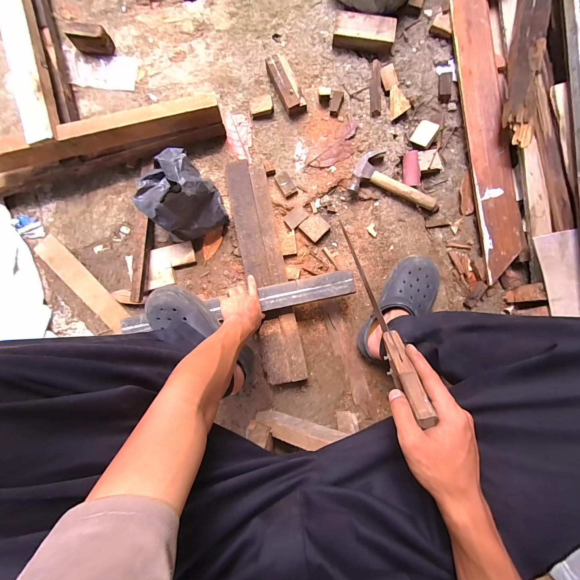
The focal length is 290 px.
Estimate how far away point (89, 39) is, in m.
0.760
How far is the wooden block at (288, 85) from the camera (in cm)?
75.7
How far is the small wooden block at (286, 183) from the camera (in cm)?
75.9
